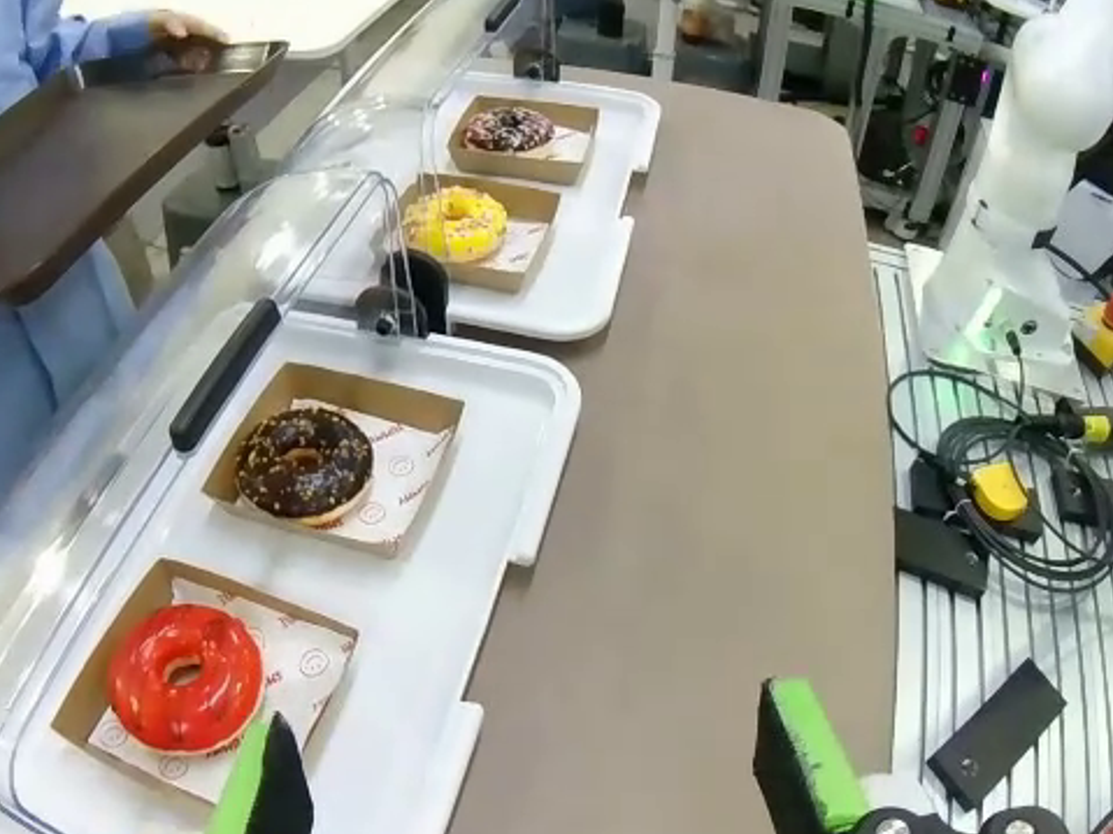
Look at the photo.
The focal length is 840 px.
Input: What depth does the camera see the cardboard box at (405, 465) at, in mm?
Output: 576mm or so.
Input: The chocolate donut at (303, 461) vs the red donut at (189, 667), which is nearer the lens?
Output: I'd say the red donut.
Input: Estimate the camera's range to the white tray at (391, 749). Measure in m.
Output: 0.448m.
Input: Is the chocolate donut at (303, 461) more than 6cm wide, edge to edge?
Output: yes
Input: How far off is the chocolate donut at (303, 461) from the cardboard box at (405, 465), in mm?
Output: approx 72mm
